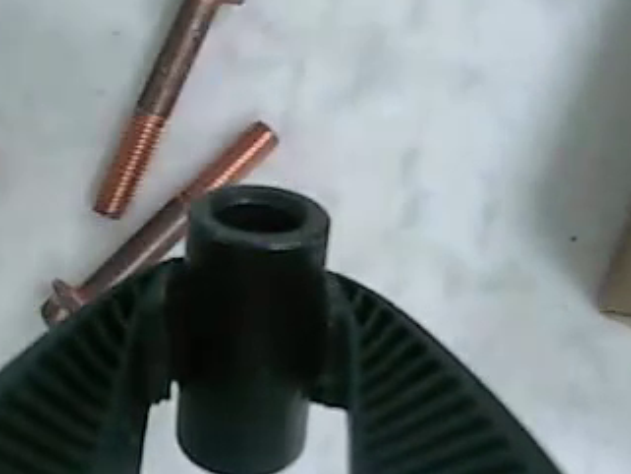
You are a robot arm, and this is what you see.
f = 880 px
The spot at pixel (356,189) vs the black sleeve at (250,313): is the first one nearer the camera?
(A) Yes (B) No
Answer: (B)
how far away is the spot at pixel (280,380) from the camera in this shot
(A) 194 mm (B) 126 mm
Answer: (B)
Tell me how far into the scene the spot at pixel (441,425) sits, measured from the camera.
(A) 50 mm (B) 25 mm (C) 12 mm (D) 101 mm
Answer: (D)
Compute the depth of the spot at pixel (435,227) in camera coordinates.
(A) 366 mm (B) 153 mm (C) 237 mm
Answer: (C)
